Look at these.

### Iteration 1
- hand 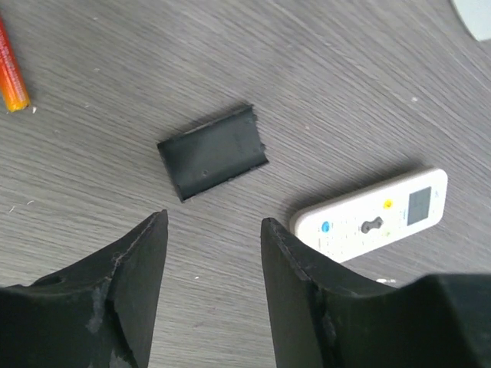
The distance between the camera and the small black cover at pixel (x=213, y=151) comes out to 8 inches.
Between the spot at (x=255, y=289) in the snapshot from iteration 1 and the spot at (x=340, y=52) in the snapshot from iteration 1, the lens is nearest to the spot at (x=340, y=52) in the snapshot from iteration 1.
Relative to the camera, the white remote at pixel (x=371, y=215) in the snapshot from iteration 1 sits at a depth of 10 inches.

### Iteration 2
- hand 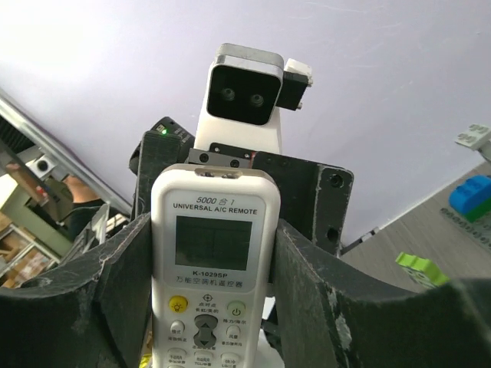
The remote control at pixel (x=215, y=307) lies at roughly 5 inches from the camera.
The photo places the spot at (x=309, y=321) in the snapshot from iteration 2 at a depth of 3 inches.
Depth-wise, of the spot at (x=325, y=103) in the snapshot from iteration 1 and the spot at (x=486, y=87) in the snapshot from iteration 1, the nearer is the spot at (x=325, y=103) in the snapshot from iteration 1.
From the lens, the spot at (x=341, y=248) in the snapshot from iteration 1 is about 10 inches away.
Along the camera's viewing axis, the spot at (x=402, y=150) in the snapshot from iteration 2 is 26 inches out.
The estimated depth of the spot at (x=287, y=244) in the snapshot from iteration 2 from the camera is 4 inches.
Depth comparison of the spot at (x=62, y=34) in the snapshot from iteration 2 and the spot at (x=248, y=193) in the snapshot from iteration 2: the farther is the spot at (x=62, y=34) in the snapshot from iteration 2.
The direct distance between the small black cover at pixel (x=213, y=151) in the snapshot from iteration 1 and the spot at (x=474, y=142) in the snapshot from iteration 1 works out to 9 inches.
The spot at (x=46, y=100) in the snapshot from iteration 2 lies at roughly 27 inches from the camera.
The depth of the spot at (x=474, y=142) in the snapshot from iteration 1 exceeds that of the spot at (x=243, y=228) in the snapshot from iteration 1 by 3 inches.
